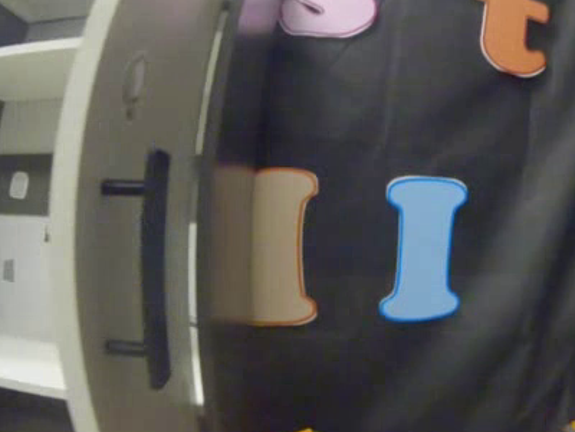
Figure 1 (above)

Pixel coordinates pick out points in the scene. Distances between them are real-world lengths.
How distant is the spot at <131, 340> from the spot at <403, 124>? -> Roughly 0.674 meters.
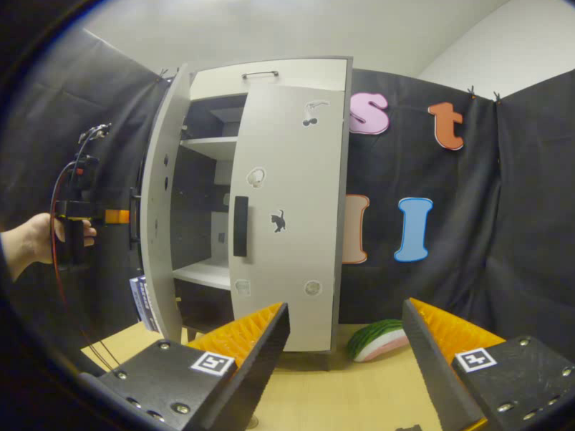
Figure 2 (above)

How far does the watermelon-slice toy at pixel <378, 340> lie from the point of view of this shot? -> Roughly 0.621 meters from the viewpoint.
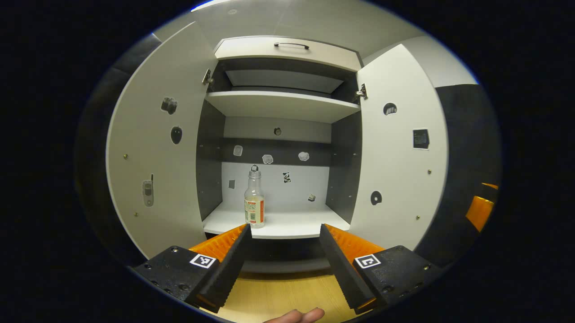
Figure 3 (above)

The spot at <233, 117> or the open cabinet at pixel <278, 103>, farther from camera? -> the spot at <233, 117>
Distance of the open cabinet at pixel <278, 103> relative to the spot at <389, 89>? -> Approximately 0.327 meters.
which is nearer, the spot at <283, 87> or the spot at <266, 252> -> The spot at <266, 252> is nearer.
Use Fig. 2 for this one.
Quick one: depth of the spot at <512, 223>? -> Close to 0.624 meters.
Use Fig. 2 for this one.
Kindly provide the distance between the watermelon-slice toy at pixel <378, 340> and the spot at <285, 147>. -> Around 0.736 meters.
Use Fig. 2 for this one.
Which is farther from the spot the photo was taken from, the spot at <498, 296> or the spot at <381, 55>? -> That would be the spot at <381, 55>.
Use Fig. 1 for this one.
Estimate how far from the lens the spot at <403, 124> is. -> The camera is 0.809 meters from the spot at <403, 124>.
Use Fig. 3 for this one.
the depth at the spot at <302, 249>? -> That's 0.517 meters.
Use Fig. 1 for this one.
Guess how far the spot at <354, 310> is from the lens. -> Its depth is about 0.823 meters.
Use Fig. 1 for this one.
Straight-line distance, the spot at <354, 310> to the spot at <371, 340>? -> Estimated: 0.076 meters.
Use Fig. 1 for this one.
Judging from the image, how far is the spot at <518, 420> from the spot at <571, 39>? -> My estimate is 0.980 meters.
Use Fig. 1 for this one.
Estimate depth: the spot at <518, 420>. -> Roughly 0.819 meters from the viewpoint.
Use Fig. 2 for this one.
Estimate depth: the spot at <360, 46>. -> 1.676 meters from the camera.
